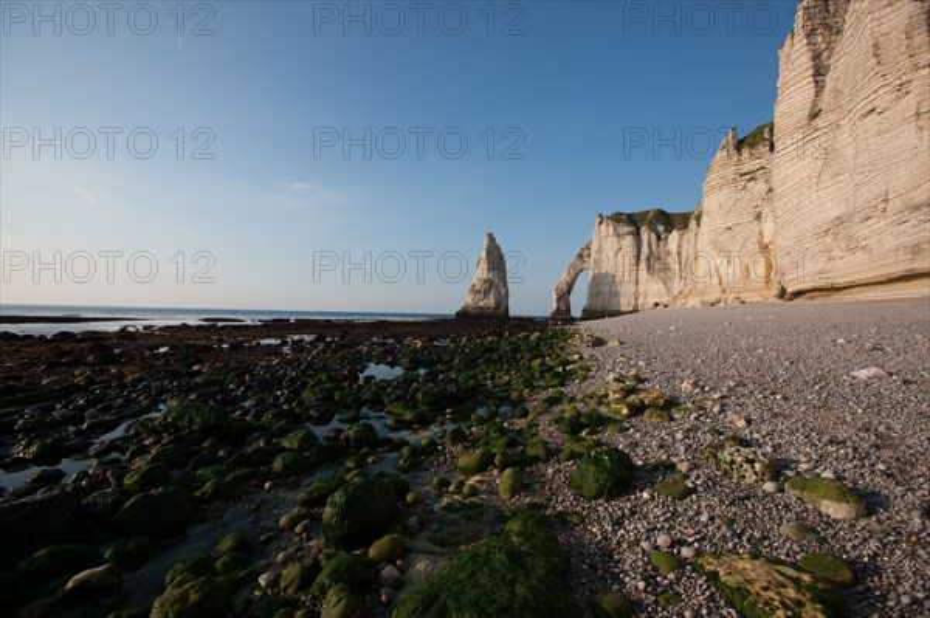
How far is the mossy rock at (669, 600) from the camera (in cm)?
320.3
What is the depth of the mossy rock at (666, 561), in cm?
358.6
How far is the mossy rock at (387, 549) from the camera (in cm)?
418.8
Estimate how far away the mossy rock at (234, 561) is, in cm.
424.2
